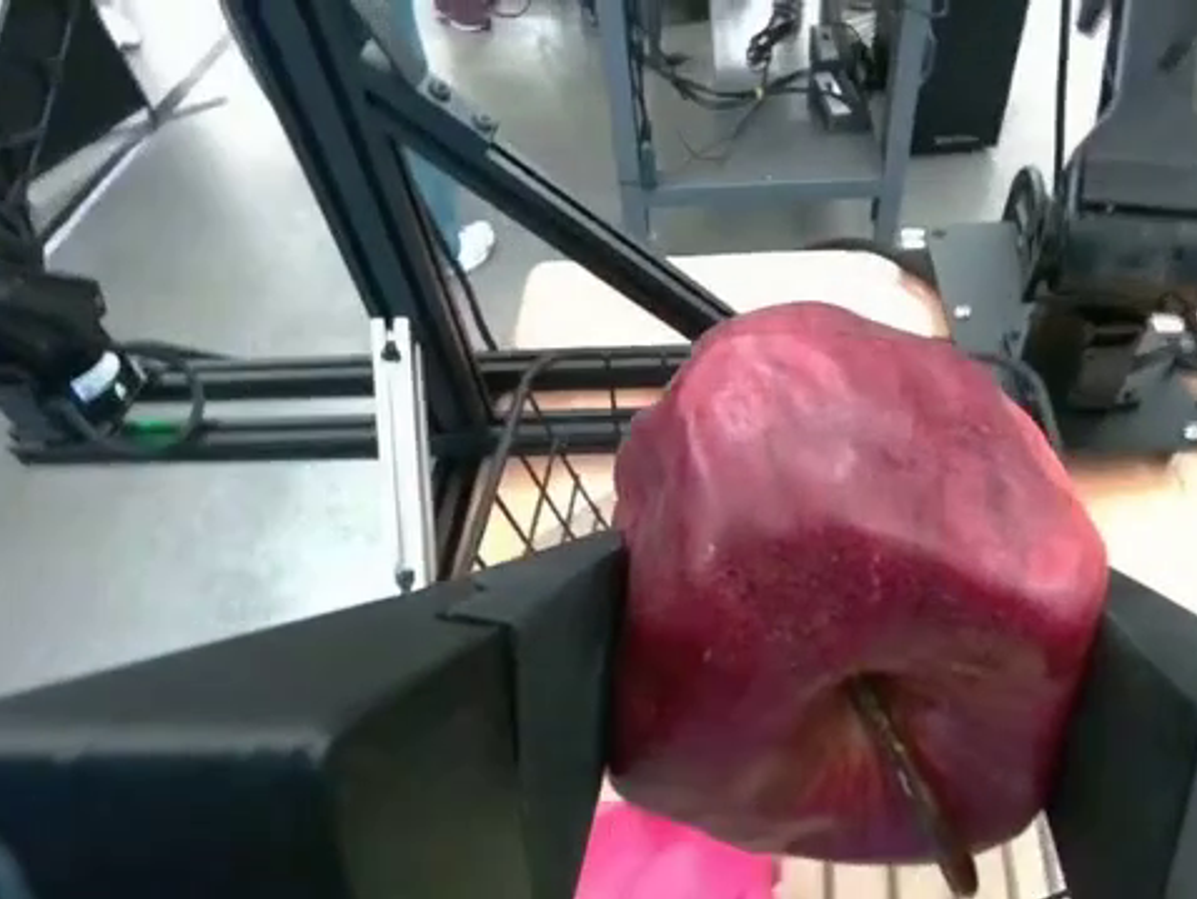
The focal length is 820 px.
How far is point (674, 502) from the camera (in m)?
0.084
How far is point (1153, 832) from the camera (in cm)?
6.7
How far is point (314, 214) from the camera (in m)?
2.263
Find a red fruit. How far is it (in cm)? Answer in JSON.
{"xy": [870, 552], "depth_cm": 7.5}
